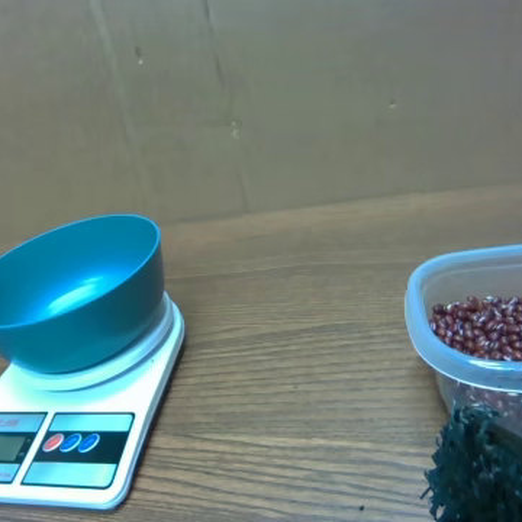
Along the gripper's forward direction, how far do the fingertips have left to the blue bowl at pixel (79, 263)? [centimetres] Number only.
35.0

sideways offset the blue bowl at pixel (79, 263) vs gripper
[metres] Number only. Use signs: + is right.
-0.137

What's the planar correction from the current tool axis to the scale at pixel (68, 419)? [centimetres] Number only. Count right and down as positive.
[-10.8, 17.8]

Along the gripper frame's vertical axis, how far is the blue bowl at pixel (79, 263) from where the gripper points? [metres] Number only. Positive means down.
0.126

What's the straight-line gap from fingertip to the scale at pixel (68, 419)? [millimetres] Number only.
282

